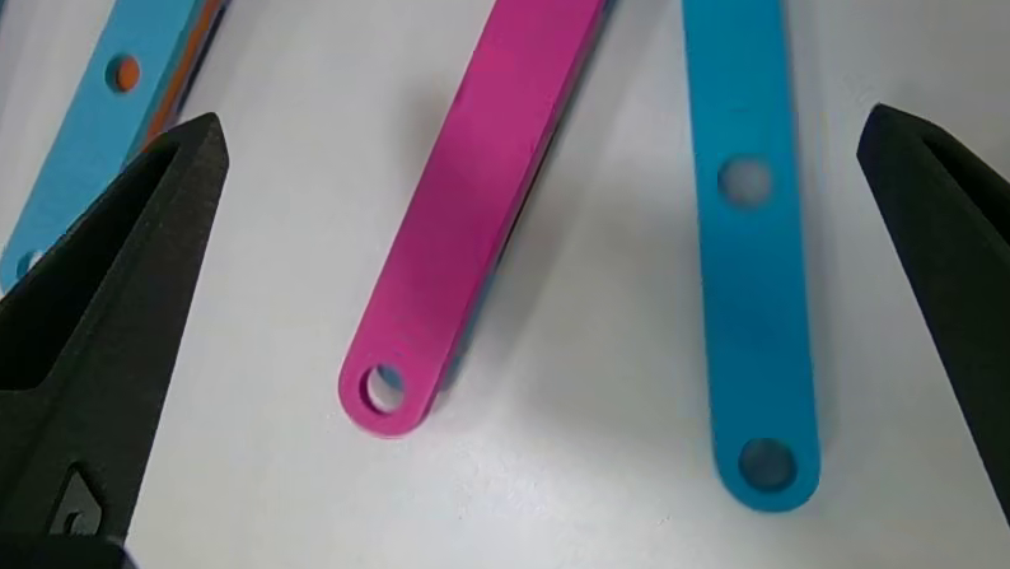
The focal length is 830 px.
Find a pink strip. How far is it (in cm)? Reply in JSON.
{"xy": [500, 126], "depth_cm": 15.9}
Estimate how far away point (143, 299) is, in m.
0.096
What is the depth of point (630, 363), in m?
0.159
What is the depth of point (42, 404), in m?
0.076
